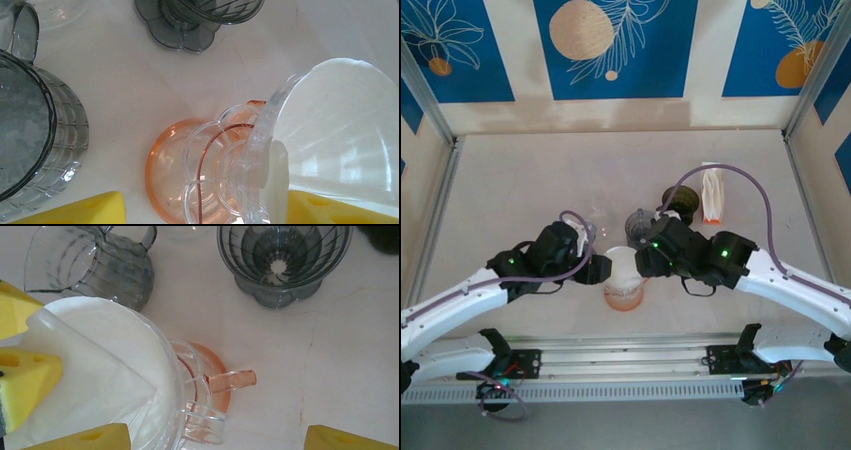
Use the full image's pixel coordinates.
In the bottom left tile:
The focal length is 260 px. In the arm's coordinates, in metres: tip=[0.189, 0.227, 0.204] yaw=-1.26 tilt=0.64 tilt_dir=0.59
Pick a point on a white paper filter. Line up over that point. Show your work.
White paper filter: at (93, 363)
Spot straight below the gripper: (252, 400)
Gap right in the picture ≈ -0.072 m
Gap up in the picture ≈ 0.028 m
Picture right, in the arm's axes = (cos(yaw), sin(yaw)) = (cos(-1.26), sin(-1.26)) = (0.306, -0.952)
Picture up, in the arm's axes = (-sin(yaw), cos(yaw)) = (0.952, 0.306)
Move = gap right · picture right + gap up · picture up = -0.072 · (0.306, -0.952) + 0.028 · (0.952, 0.306) = (0.005, 0.077) m
Target = tip + move = (0.189, 0.227) + (0.005, 0.077) = (0.194, 0.304) m
Distance to move = √(0.005² + 0.077²) = 0.077 m
Lined up already (within 0.02 m)? 0.077 ≥ 0.02, so no
